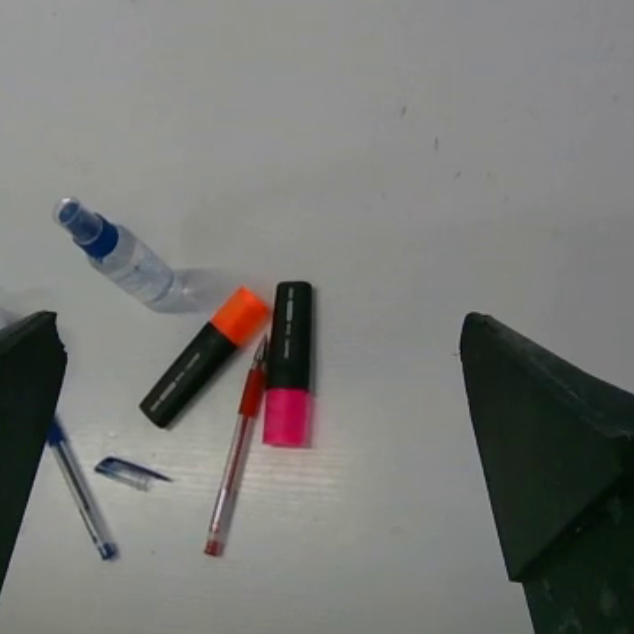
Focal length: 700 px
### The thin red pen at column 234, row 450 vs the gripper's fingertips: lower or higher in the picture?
lower

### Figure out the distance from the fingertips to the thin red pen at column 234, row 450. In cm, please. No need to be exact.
30 centimeters

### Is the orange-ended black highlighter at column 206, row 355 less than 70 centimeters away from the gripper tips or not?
yes

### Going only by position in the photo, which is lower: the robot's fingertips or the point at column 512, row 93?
the robot's fingertips

